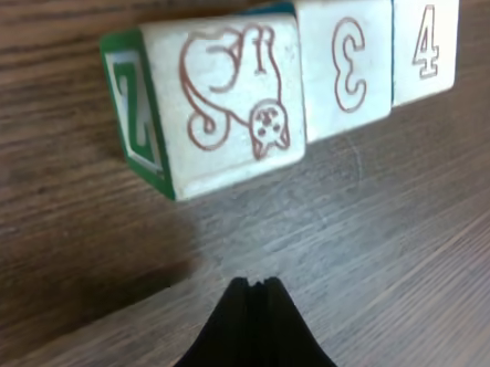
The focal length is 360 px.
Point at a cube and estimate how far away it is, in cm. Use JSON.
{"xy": [204, 73], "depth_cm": 5.9}
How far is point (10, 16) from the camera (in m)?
0.07
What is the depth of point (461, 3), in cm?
15.4
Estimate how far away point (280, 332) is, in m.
0.06
